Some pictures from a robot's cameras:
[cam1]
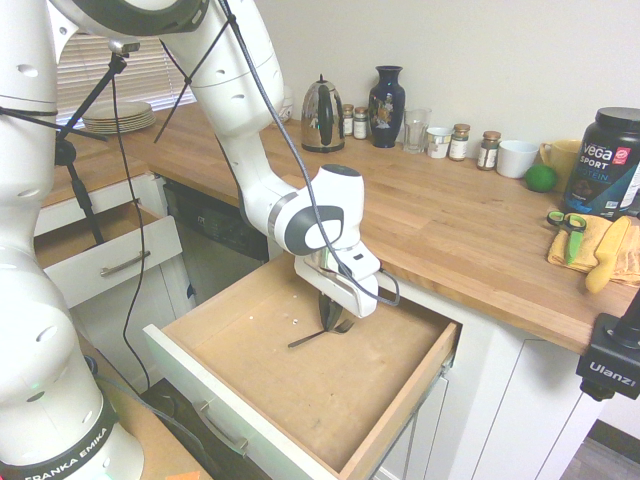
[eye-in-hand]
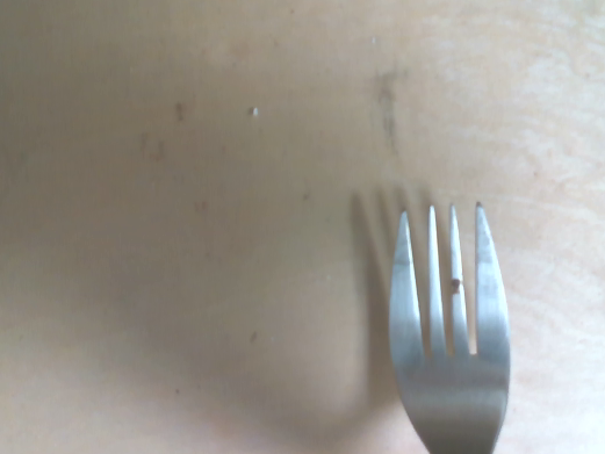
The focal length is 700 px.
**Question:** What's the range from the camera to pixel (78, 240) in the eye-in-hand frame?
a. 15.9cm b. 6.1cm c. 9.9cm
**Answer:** a.

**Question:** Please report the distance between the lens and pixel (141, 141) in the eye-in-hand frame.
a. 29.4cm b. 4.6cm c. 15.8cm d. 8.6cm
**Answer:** c.

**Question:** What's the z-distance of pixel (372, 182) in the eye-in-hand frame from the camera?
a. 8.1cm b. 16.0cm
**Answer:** b.

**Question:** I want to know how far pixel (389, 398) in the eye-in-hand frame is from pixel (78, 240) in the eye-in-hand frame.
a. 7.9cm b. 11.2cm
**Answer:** a.

